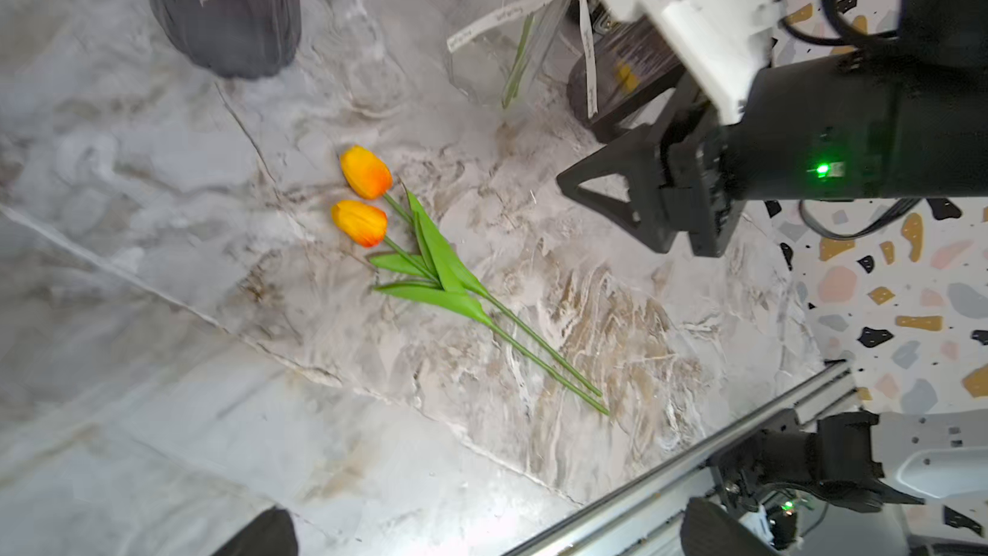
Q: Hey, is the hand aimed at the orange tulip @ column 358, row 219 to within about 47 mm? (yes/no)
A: No
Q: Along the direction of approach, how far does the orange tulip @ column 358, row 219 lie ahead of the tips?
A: Approximately 255 mm
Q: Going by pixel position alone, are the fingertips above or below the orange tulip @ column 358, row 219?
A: Below
